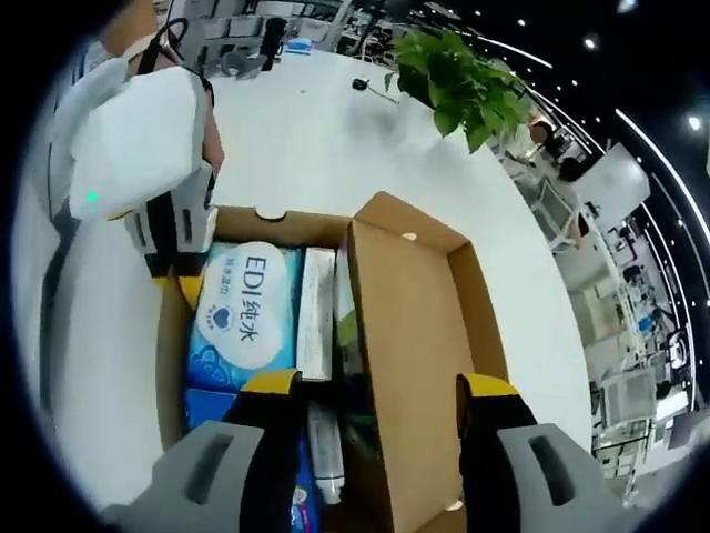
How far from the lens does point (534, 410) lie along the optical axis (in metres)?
0.277

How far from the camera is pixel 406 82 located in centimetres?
39.0

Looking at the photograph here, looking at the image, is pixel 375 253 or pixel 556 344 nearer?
pixel 375 253

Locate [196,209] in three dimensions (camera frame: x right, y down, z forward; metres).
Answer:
(-0.111, -0.040, 0.117)

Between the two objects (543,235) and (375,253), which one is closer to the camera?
(375,253)

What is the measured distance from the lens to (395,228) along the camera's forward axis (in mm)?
222

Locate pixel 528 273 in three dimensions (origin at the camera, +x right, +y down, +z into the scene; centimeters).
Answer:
(36.7, 0.7, 45.0)

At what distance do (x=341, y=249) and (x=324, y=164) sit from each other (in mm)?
231

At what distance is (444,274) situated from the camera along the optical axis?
0.851 feet

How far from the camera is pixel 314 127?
424 mm

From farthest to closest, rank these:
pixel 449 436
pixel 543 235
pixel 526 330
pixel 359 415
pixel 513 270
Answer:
1. pixel 543 235
2. pixel 513 270
3. pixel 526 330
4. pixel 449 436
5. pixel 359 415

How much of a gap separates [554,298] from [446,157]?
0.477m

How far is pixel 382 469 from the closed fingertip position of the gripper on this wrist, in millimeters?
79

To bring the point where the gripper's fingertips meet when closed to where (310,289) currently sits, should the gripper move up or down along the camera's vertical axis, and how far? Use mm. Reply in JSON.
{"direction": "up", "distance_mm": 40}

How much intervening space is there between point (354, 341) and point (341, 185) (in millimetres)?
269

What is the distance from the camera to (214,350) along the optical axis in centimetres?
14.5

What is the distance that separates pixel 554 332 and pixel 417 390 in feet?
1.458

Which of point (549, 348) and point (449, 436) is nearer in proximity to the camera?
point (449, 436)

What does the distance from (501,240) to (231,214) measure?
1.670 feet

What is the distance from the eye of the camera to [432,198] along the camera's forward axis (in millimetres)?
430

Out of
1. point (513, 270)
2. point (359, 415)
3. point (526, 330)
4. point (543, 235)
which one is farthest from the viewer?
point (543, 235)

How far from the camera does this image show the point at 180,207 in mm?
110

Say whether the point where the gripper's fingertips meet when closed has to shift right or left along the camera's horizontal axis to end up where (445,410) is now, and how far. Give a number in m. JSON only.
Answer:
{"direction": "right", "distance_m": 0.057}

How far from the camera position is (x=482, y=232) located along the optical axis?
0.443 m

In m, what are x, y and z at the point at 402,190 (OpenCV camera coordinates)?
(0.060, -0.146, 0.407)

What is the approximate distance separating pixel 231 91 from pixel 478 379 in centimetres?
76.9

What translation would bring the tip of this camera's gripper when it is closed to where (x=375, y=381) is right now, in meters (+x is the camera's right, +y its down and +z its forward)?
(-0.007, 0.020, 0.019)
